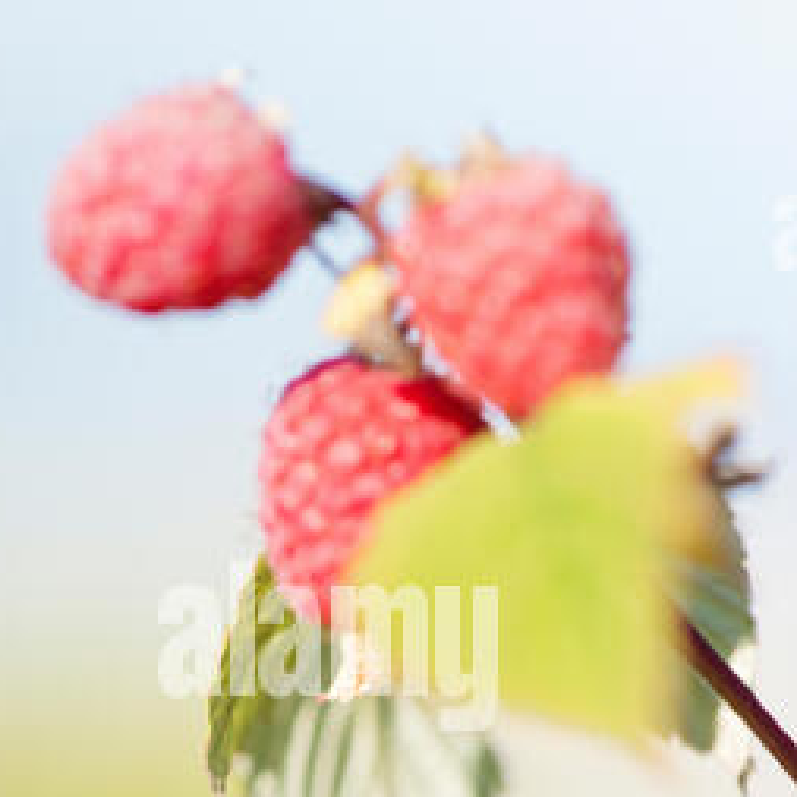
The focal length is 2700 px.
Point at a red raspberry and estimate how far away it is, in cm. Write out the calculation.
Location: (177, 203)
Endpoints: (51, 234), (297, 177)
Size in the image = √((297 − 51)² + (234 − 177)²) = 253 px
Real size ≈ 1.4 cm
Depth = focal length × real size ÷ size in the image = 2700 × 1.4 ÷ 253 = 14.9 cm
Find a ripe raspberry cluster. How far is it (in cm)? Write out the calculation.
Location: (448, 300)
Endpoints: (58, 193), (606, 370)
Size in the image = √((606 − 58)² + (370 − 193)²) = 576 px
Real size ≈ 3.2 cm
Depth = focal length × real size ÷ size in the image = 2700 × 3.2 ÷ 576 = 15.0 cm
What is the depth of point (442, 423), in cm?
15.5
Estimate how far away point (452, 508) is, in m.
0.133
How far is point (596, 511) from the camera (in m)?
0.131
